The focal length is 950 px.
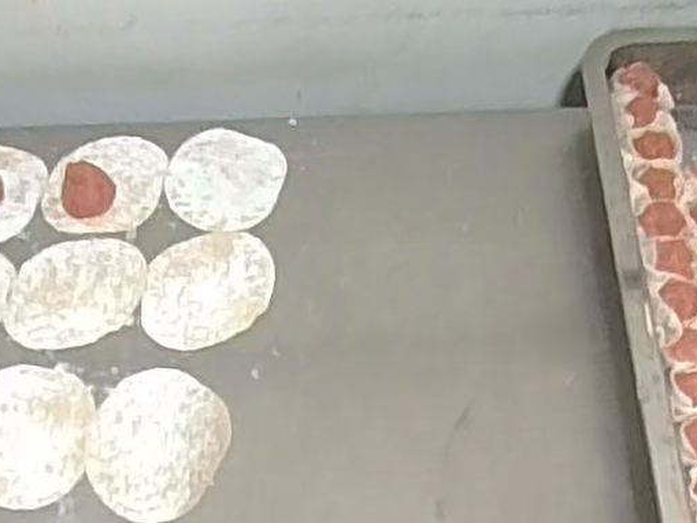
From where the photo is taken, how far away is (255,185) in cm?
64.1

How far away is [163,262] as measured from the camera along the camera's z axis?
61.0 cm

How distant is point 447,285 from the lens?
1.939 feet

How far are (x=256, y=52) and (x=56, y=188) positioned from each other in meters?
0.169

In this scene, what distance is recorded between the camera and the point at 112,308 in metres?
0.590

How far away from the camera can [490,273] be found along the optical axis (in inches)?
23.41

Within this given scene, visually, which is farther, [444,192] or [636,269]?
[444,192]

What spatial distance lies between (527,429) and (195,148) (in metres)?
0.299

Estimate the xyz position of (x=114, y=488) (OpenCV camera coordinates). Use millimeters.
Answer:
(-129, 125, 522)

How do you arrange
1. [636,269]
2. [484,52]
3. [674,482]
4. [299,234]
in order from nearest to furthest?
1. [674,482]
2. [636,269]
3. [299,234]
4. [484,52]

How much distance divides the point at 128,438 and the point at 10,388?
0.081 metres

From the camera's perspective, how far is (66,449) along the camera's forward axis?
537 millimetres

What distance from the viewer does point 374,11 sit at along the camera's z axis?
66.4 centimetres

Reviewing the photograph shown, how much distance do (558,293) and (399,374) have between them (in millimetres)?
112

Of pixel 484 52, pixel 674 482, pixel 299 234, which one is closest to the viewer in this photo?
pixel 674 482

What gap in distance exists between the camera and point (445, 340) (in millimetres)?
570

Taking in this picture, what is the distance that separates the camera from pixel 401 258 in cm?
60.3

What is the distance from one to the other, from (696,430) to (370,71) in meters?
0.337

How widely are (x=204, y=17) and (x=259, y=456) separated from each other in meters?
0.311

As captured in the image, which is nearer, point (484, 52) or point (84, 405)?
point (84, 405)

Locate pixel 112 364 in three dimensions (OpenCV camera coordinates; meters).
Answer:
(-0.140, 0.062, 0.566)

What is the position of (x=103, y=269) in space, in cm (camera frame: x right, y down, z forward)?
(-15.7, 0.5, 60.8)

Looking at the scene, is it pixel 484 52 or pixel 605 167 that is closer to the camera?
pixel 605 167
